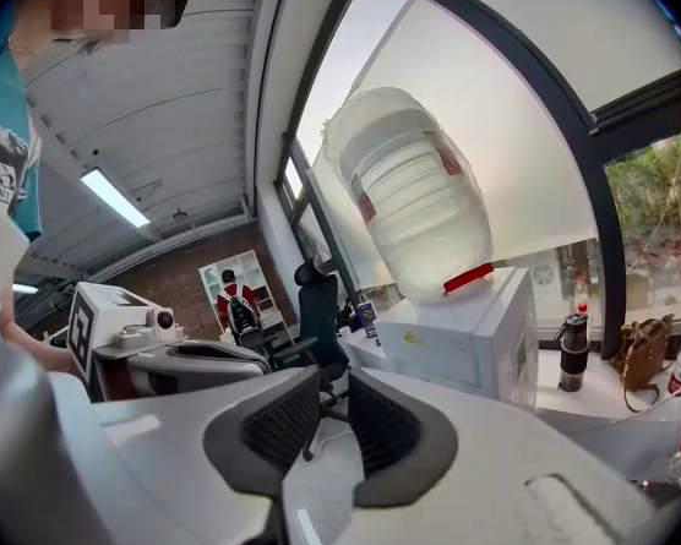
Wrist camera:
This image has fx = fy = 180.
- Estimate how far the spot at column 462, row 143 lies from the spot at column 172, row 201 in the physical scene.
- About 3284 mm apart.
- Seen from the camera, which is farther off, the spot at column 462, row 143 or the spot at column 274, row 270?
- The farther one is the spot at column 274, row 270.
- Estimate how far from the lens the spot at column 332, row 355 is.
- It's 1093 mm away.
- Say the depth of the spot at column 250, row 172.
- The depth is 2191 mm.
